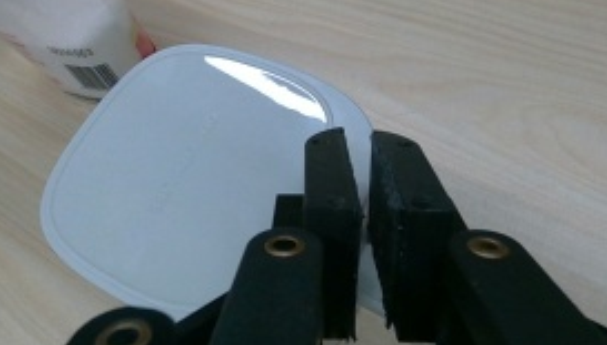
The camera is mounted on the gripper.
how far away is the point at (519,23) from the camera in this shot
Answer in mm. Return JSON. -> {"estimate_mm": 265}
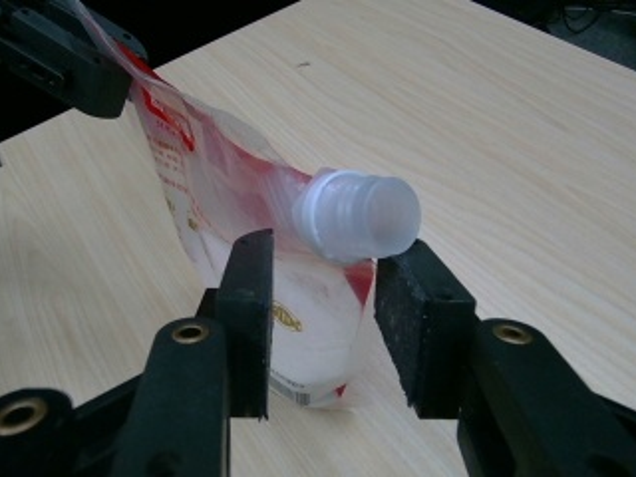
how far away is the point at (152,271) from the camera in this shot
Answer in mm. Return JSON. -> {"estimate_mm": 311}
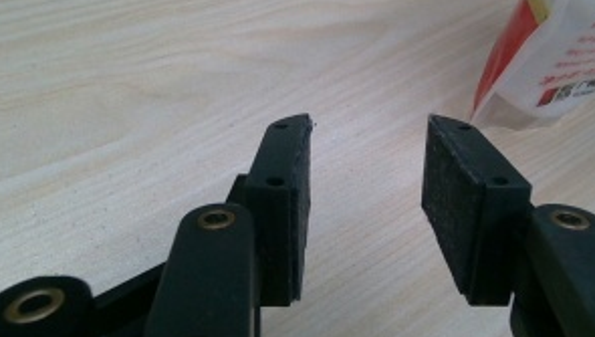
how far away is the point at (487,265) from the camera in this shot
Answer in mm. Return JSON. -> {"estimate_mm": 81}
